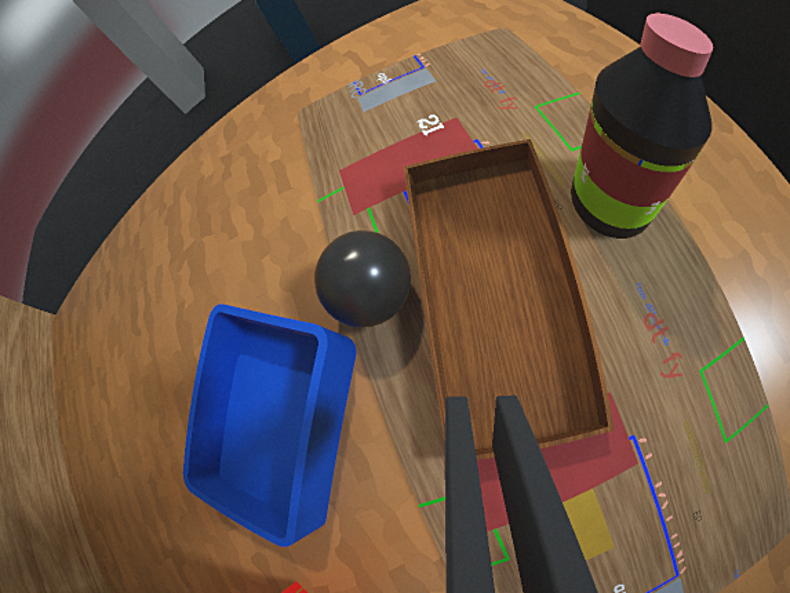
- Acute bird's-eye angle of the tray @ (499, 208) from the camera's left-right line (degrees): 83 deg
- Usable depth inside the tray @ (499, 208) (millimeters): 19 millimeters
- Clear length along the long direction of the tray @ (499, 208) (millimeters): 183 millimeters
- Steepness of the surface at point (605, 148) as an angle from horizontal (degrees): 90 deg
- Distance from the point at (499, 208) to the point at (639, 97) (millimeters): 122 millimeters
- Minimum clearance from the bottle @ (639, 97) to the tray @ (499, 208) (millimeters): 18 millimeters
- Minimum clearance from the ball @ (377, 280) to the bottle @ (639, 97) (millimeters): 115 millimeters
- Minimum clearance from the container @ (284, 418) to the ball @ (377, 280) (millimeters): 8 millimeters
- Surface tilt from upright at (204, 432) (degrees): 0 deg
